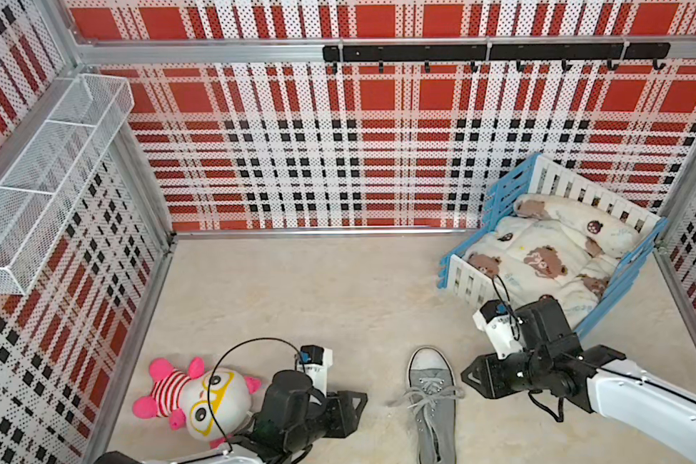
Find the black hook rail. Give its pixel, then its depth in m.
(380, 52), 0.893 m
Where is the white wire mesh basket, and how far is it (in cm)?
(2, 249), 69.8 cm
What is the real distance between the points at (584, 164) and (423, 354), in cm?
56.3
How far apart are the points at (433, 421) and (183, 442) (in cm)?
43.2
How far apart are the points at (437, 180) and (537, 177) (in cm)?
22.1
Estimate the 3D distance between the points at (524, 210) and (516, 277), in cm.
18.6
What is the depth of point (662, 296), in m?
1.12
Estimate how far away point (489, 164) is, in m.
1.16
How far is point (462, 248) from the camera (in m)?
1.09
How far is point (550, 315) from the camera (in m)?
0.71
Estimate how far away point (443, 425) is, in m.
0.89
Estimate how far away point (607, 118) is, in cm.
105.2
